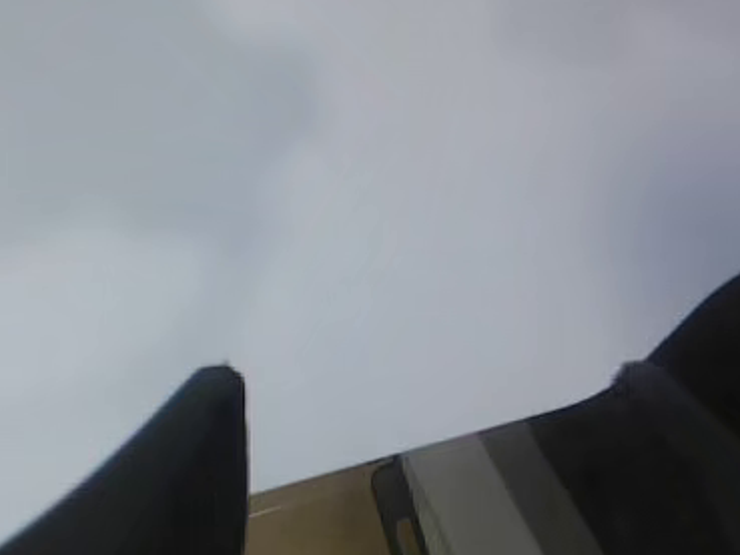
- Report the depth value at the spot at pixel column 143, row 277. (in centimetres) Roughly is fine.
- Estimated at 24 cm.
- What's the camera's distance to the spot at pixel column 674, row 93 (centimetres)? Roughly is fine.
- The depth is 24 cm.
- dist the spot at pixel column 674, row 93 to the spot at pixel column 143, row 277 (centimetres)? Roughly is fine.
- I get 14 cm.
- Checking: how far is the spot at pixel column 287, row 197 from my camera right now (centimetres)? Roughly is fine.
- That's 24 cm.
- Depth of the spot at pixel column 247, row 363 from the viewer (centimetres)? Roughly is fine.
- Around 25 cm.
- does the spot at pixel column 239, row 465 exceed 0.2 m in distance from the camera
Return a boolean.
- false
